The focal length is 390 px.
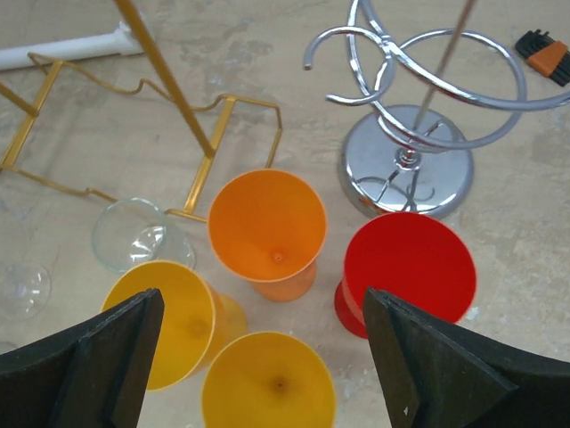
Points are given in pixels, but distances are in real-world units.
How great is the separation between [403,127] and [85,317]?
383mm

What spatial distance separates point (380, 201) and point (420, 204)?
0.04 meters

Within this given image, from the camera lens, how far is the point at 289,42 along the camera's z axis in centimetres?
51.9

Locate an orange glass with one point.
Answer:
(266,223)

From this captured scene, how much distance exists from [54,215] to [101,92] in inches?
6.98

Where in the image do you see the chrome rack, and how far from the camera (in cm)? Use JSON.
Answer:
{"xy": [409, 160], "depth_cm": 42.5}

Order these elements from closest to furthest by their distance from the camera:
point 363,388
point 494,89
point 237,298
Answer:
point 363,388
point 237,298
point 494,89

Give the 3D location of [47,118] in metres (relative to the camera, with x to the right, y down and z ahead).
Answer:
(-0.319, -0.129, 0.504)

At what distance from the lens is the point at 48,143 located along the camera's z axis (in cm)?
49.2

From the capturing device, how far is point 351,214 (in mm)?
439

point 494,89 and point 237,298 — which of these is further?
point 494,89

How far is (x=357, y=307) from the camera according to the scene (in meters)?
0.25

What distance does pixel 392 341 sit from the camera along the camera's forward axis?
0.12 metres

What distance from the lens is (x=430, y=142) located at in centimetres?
24.8

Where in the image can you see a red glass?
[409,263]

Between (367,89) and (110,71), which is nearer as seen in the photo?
(367,89)

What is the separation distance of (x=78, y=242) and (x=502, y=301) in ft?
1.55

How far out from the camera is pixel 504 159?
44.9cm

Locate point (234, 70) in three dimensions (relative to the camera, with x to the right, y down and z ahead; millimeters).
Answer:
(-67, -188, 509)

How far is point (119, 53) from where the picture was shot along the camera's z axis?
51.6 centimetres
